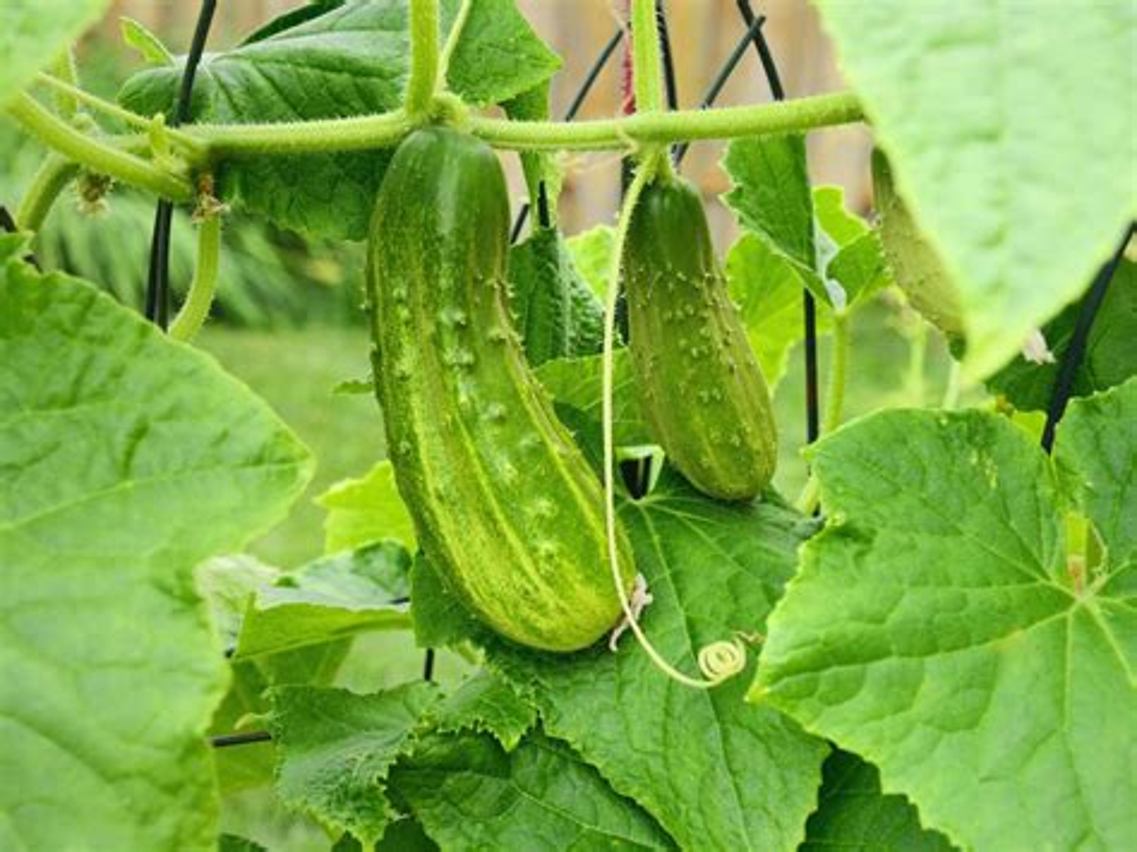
**Tell me how much more distant the green leaf @ (329, 601) is than the plant stem @ (536, 130). Answer in m. Round it.**
0.13m

**Tell me how much more distant the spot at pixel (1092, 457) is than the spot at pixel (58, 303). Answer in m. Round it.**
0.10m

**What depth would a depth sensor at the camera report for the large cucumber @ (478, 406)? Answer in m. Round it.**
0.70m

**What's the depth to the spot at pixel (747, 584)? Answer in m. Round it.**
0.75m

**Is the spot at pixel (432, 366) less than 0.29m out from the lens? Write 1 for yes and 0 for no.**
0

